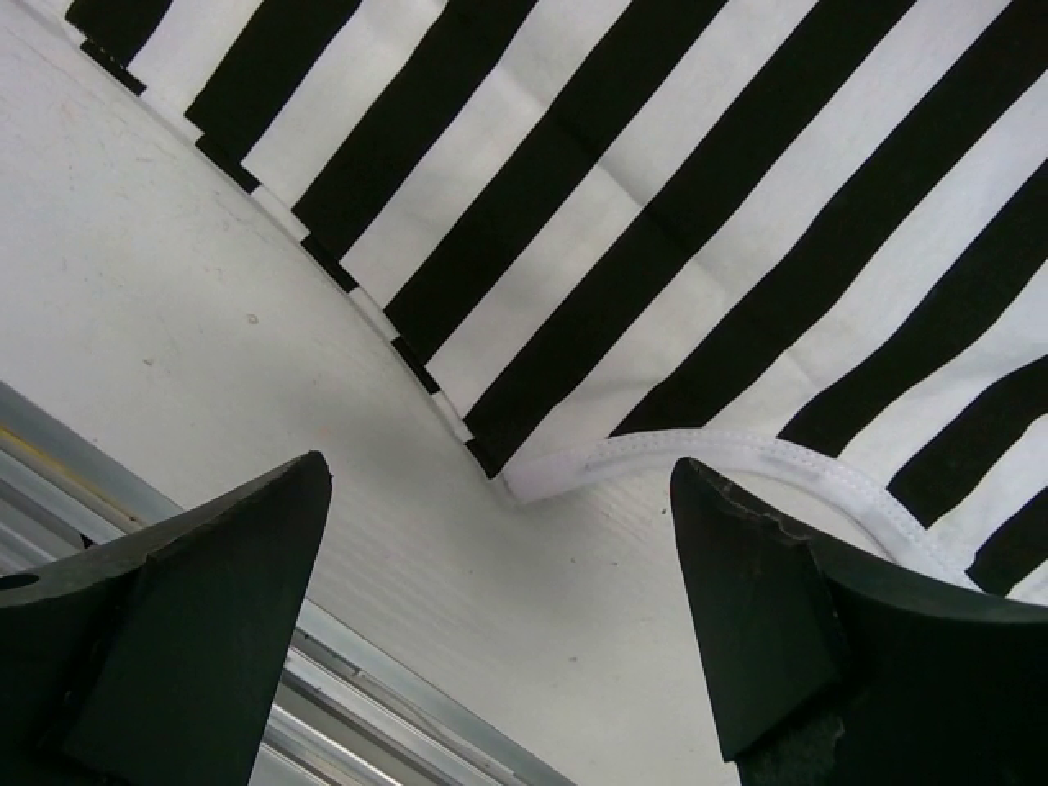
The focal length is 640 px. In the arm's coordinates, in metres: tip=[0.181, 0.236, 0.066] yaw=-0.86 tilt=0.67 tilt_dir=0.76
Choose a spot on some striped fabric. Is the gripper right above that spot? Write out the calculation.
Striped fabric: at (732, 233)
Spot straight below the gripper: (511, 419)
Offset right in the image ~ 0.064 m
Offset up in the image ~ 0.057 m
Image right, in the arm's axes = (cos(yaw), sin(yaw)) = (cos(-0.86), sin(-0.86)) = (0.652, -0.758)
Image up, in the arm's axes = (-sin(yaw), cos(yaw)) = (0.758, 0.652)
Move = offset right * image right + offset up * image up = 0.064 * (0.652, -0.758) + 0.057 * (0.758, 0.652) = (0.085, -0.011) m
Goal = tip + move = (0.181, 0.236) + (0.085, -0.011) = (0.266, 0.225) m
Distance to move = sqrt(0.085**2 + (-0.011)**2) = 0.086 m
Lined up (within 0.02 m)? 0.086 >= 0.02, so no
